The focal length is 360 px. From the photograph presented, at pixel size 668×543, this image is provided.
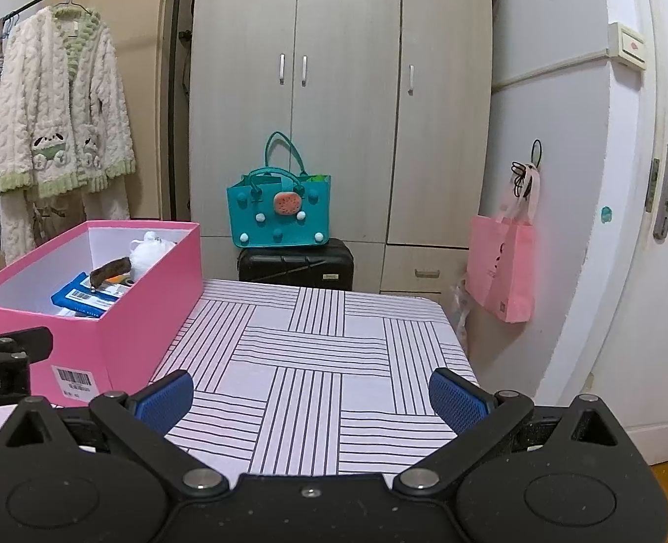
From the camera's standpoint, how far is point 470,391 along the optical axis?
0.334ft

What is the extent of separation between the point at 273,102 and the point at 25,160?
80.7cm

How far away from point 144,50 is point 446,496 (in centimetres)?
154.3

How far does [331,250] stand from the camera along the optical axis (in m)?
1.151

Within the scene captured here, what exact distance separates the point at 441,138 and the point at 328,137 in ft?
1.304

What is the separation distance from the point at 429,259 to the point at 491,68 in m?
0.775

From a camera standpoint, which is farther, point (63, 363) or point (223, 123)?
point (223, 123)

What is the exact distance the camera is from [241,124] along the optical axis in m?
1.138

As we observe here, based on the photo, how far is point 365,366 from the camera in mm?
412

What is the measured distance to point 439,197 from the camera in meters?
1.279

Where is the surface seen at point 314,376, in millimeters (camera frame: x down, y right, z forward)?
(114, -21, 388)

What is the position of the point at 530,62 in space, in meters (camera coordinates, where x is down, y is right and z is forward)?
(-0.656, 0.623, 0.893)

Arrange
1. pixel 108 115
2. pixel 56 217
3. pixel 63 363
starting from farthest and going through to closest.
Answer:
pixel 56 217 → pixel 108 115 → pixel 63 363

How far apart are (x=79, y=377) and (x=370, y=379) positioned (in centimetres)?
29.7

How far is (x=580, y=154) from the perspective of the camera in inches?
27.26

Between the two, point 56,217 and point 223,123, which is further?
point 56,217

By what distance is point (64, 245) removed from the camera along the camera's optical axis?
0.434m

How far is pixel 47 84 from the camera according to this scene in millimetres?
744

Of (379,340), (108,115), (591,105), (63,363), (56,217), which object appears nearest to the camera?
(63,363)

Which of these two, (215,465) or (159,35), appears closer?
(215,465)

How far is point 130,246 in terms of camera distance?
0.506 m

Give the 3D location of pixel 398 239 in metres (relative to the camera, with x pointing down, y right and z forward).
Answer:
(-0.117, 0.237, 1.331)

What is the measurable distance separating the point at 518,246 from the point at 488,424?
0.925 m
